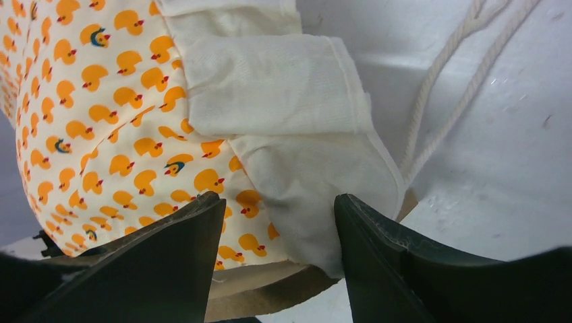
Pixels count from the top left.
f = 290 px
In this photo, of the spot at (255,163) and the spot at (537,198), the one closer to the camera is the spot at (255,163).
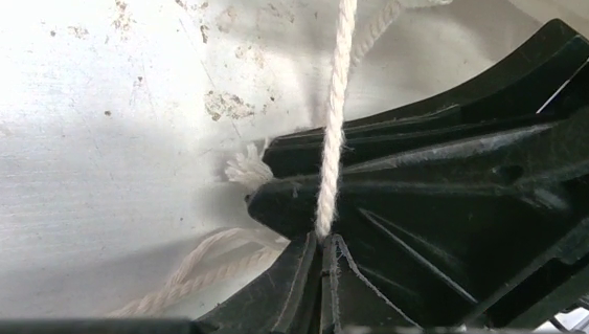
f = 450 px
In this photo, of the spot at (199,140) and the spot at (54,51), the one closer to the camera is the spot at (54,51).
